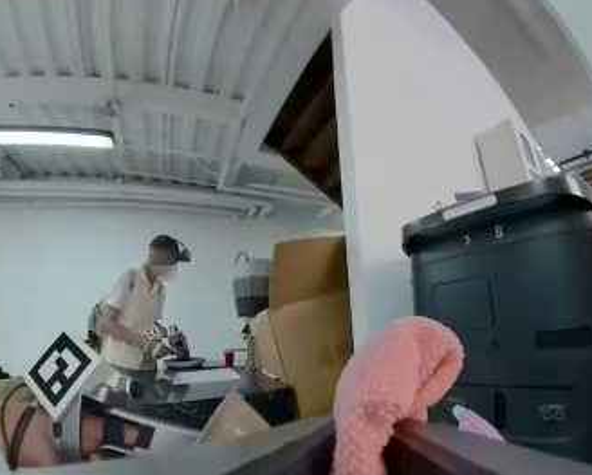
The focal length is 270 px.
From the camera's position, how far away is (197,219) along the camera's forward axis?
12.400 ft

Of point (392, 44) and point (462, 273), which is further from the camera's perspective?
point (392, 44)

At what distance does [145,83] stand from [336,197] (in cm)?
206.9

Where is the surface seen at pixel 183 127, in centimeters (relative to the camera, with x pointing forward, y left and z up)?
(273.1, 115.4, 111.5)

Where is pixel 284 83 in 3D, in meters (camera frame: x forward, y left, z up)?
(1.925, 0.117, 1.114)

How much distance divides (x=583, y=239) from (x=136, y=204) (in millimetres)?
4136

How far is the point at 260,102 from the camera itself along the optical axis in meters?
2.110

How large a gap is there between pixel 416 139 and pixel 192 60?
1800 mm

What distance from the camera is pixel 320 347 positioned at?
100.4 centimetres

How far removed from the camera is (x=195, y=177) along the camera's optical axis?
3.676 meters

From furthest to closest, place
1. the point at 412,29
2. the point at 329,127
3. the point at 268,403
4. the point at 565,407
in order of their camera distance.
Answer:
1. the point at 329,127
2. the point at 412,29
3. the point at 268,403
4. the point at 565,407

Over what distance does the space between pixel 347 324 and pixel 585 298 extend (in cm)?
85.5

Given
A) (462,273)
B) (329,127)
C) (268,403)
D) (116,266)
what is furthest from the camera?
(116,266)

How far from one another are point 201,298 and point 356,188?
2.999 meters

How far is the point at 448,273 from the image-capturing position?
1.965 feet

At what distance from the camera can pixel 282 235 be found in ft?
13.680

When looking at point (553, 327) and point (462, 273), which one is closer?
point (553, 327)

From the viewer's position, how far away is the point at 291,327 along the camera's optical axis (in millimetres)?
1008

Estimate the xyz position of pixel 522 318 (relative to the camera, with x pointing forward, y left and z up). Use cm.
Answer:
(42.1, -46.4, -15.8)

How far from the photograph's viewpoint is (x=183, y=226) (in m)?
3.681

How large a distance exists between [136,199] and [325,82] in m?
2.741

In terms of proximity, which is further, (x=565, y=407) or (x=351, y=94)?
(x=351, y=94)

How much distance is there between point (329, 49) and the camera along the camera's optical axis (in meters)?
1.808
